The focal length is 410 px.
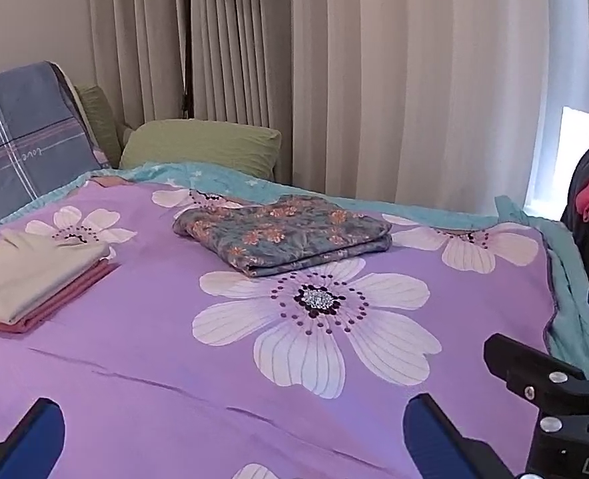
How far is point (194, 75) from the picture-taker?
1229 millimetres

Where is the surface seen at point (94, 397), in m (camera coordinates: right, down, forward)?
(-0.157, 0.124, 0.279)

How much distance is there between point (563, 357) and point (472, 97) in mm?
718

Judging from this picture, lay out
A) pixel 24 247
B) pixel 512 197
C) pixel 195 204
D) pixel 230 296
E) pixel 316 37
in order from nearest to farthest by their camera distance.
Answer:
1. pixel 230 296
2. pixel 24 247
3. pixel 195 204
4. pixel 512 197
5. pixel 316 37

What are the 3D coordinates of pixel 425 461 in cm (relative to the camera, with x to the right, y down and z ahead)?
(3.5, 5.4, 8.9)

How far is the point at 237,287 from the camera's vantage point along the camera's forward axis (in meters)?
0.42

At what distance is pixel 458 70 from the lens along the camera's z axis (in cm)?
89.3

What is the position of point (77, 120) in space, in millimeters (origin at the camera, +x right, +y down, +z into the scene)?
(-655, -388, 1110)

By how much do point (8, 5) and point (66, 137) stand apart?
0.63m

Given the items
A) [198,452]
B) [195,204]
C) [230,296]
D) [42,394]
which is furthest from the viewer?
[195,204]

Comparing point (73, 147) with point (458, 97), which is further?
point (73, 147)

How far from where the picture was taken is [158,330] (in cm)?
35.7

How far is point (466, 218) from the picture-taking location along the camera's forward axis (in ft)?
2.22

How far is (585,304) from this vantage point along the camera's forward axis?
392 mm

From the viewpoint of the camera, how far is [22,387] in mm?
286

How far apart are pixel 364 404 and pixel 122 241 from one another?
19.05 inches

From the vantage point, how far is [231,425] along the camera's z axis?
265 millimetres

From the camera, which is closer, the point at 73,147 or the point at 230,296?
the point at 230,296

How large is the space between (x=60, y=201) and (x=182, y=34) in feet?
2.41

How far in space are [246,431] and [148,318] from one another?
16.7 centimetres

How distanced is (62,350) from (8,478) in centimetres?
32.4

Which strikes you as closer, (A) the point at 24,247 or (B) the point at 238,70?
(A) the point at 24,247

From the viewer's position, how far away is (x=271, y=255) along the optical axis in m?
0.47
